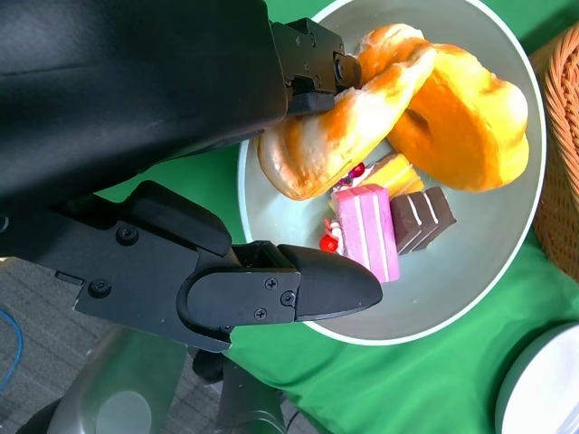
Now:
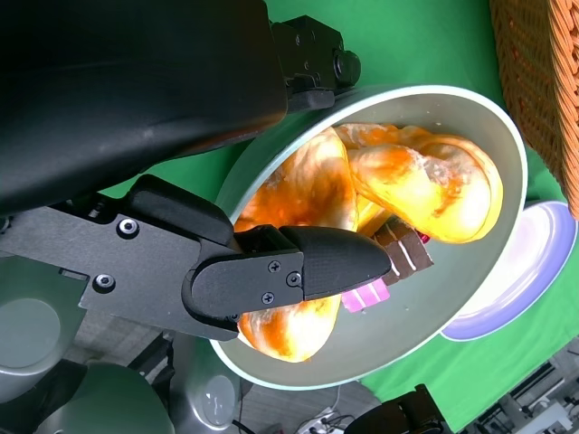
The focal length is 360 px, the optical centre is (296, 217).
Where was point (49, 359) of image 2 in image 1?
out of view
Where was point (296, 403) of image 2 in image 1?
out of view
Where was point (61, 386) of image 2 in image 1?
out of view
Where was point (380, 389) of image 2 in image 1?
out of view
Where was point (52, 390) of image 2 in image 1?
out of view
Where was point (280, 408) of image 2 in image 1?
out of view
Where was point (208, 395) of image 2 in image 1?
out of view
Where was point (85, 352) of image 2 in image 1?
out of view
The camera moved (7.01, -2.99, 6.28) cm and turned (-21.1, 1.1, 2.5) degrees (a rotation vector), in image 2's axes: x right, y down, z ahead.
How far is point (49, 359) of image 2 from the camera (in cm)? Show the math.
In image 1: out of view, so can't triangulate
Depth by eye ≈ 29.5 cm
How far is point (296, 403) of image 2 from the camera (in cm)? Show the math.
In image 1: out of view, so can't triangulate
Depth by eye ≈ 173.9 cm
